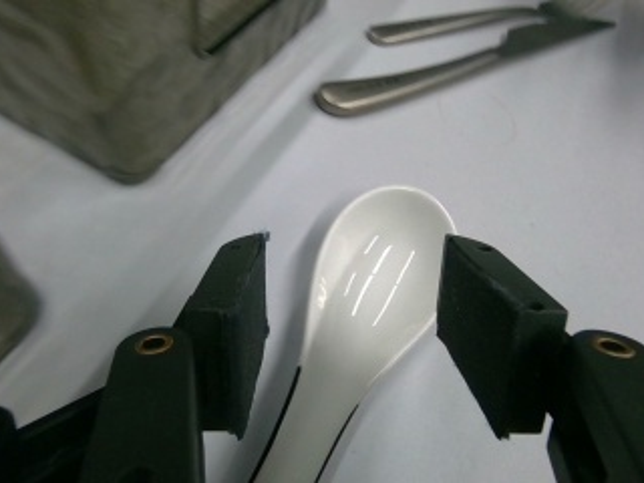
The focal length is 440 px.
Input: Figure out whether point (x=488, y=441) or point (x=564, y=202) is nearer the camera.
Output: Point (x=488, y=441)
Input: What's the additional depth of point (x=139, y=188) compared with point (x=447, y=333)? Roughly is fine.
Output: Approx. 54 millimetres
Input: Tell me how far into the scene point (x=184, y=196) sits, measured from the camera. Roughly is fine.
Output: Approx. 150 millimetres
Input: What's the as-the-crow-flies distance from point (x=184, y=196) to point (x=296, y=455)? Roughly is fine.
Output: Approx. 90 millimetres
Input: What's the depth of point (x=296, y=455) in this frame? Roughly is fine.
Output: Approx. 117 millimetres
